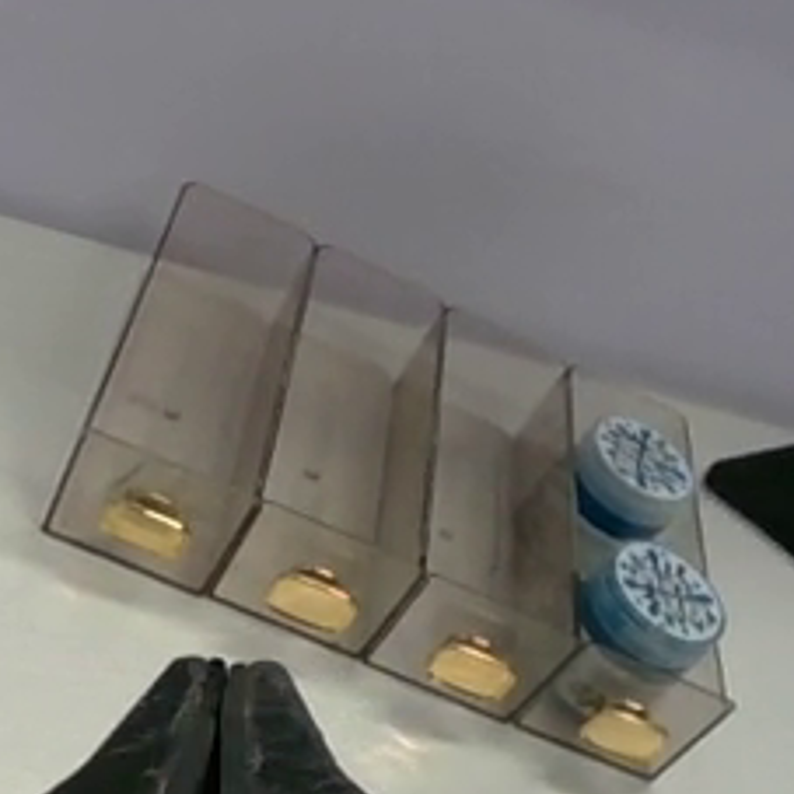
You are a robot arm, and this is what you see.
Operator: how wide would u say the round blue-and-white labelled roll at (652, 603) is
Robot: 0.058 metres.
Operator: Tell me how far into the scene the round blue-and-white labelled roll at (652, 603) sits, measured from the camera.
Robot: 0.629 metres.
